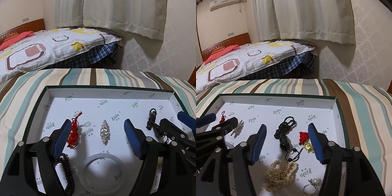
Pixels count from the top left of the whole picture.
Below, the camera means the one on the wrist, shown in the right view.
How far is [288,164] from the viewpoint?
0.111 m

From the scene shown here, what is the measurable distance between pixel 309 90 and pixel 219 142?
9.09 inches

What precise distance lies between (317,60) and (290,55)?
30.9 cm

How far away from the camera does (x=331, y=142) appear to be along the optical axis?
0.246 feet

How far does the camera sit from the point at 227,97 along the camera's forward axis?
0.731 feet

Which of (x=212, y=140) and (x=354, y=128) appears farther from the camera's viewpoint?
(x=354, y=128)

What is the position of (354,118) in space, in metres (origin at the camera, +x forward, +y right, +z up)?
(0.172, 0.138, -0.043)

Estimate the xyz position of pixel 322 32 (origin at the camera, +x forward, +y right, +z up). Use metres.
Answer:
(0.593, 0.245, 0.538)

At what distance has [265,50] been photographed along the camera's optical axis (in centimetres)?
66.3

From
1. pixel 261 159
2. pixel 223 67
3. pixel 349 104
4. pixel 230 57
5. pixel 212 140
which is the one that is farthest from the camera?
pixel 230 57

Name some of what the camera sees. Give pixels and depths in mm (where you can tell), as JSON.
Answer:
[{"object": "pearl strand", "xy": [280, 173]}, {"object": "shallow white-lined box", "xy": [277, 98], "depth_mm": 205}, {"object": "dark cord pendant", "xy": [284, 135]}, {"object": "papered wall", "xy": [372, 52]}]

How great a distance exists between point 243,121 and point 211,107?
0.130m

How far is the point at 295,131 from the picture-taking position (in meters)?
0.164

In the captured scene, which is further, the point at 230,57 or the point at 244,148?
the point at 230,57

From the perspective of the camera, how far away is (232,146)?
13.3 centimetres

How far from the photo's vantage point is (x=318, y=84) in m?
0.294

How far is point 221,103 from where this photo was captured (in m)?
0.231

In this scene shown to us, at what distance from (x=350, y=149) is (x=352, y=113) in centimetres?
14.3
